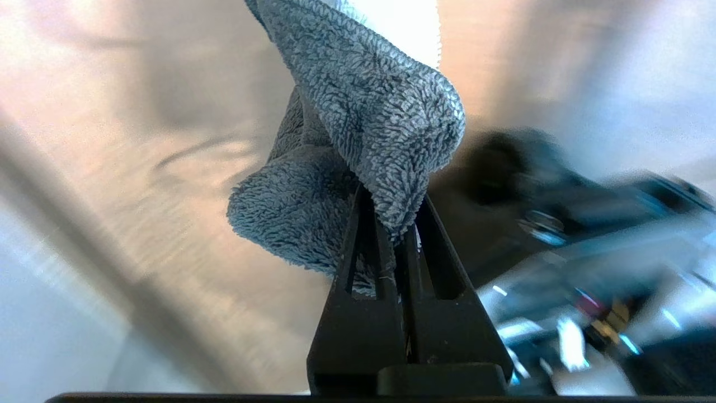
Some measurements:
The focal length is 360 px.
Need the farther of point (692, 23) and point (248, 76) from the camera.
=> point (692, 23)
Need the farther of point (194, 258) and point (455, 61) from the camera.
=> point (194, 258)
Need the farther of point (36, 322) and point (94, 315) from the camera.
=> point (94, 315)
